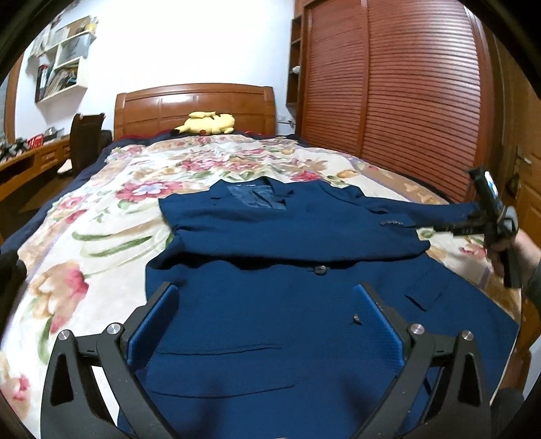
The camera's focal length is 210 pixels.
From where this photo was taken, how far away is the bed at x=101, y=243? In meters, please. If something is missing from the image, reply "N/A".
0.29m
